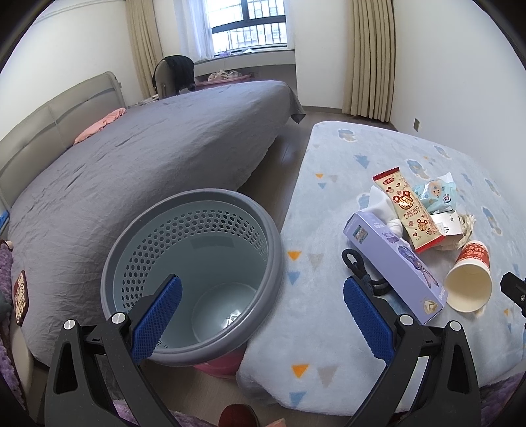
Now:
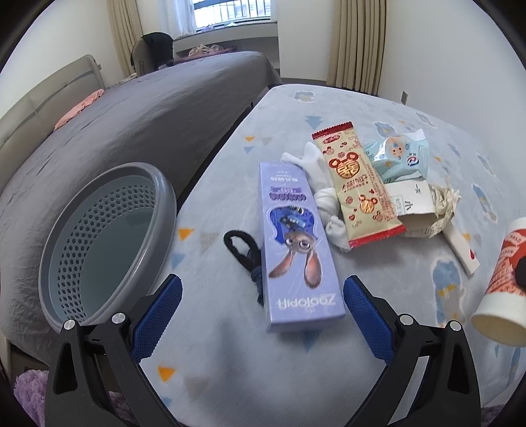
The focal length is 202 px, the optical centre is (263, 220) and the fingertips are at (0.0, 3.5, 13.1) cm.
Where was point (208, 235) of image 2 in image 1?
[316, 256]
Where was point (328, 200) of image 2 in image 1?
[397, 228]
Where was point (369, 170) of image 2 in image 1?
[419, 203]
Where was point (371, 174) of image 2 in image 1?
[421, 206]
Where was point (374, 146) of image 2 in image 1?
[420, 188]
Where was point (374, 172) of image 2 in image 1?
[423, 206]
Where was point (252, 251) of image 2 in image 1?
[358, 263]
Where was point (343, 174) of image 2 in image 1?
[404, 207]
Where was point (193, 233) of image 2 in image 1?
[301, 255]
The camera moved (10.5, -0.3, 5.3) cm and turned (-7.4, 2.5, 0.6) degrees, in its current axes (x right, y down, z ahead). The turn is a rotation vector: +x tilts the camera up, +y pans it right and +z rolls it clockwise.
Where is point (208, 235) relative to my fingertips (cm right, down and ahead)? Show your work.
Same point in image 1: (316, 256)
Lens distortion: small
With the camera's turn undone = (316, 256) rotated by (7.4, -2.5, -0.6) degrees = (306, 229)
Shift in x = 306 − 208 = 98 px
Pixels from centre = 306 − 263 = 43 px
Depth = (focal length × move right − pixels from centre × move ahead) ÷ shift = (202 × 10.5 − 43 × 5.3) ÷ 98 = (2121 − 227.9) ÷ 98 = 1893.1 ÷ 98 = 19.3 cm
Right of the camera ≈ -5.4 cm
Down from the camera ≈ 1.5 cm
Offset = (right, down, depth) − fingertips = (-5.4, 1.5, 19.3) − (0.0, 3.5, 13.1) = (-5.4, -2.0, 6.2) cm
Between the fingers? no
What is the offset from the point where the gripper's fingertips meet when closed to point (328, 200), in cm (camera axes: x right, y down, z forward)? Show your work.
Same point in image 1: (397, 228)
Lens distortion: too large to triangulate
Depth ≈ 16.9 cm
Right of the camera ≈ 5.7 cm
Down from the camera ≈ -1.7 cm
Offset = (right, down, depth) − fingertips = (5.7, -1.7, 16.9) − (0.0, 3.5, 13.1) = (5.7, -5.2, 3.8) cm
Between the fingers? no
